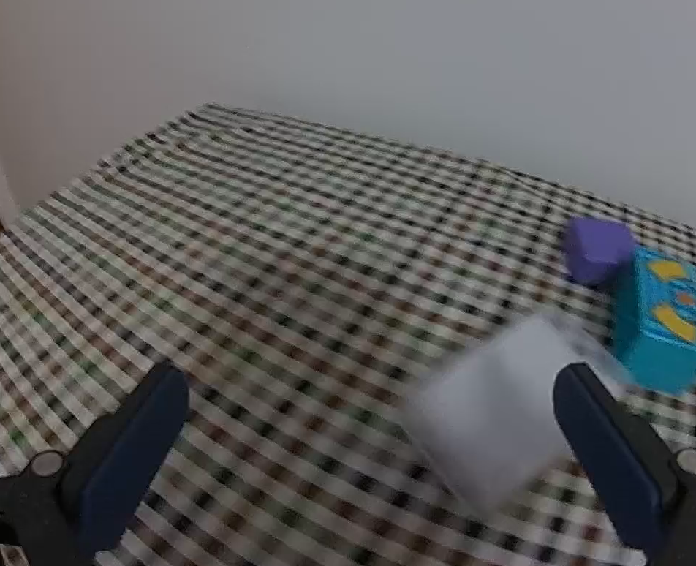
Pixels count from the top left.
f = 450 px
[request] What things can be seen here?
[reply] White box-like object, purple block, blue box-like item, checked cloth, gripper fingers, wall
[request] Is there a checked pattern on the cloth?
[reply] Yes, the cloth has a checked pattern.
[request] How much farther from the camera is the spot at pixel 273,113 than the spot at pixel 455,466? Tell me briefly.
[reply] Something like 23.8 centimeters.
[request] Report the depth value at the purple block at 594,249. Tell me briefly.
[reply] Somewhere near 21.5 centimeters.
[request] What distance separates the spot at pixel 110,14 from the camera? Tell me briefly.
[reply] 43.5 centimeters from the camera.
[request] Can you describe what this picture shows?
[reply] Two dark gripper fingers reach over a checked cloth where a blurry white box-like object, a small purple block and a blue item with yellow markings sit near a plain pale wall.
